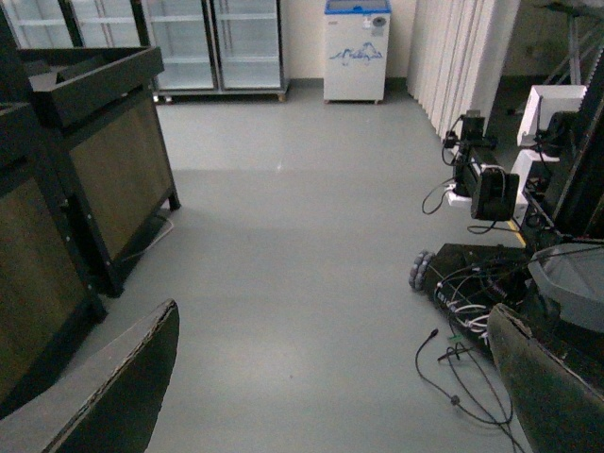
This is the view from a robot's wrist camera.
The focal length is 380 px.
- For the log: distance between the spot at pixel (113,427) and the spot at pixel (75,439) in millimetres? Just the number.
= 11
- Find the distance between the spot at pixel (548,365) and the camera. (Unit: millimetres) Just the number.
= 78
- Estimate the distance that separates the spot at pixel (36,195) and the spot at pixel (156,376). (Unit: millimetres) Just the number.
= 1143
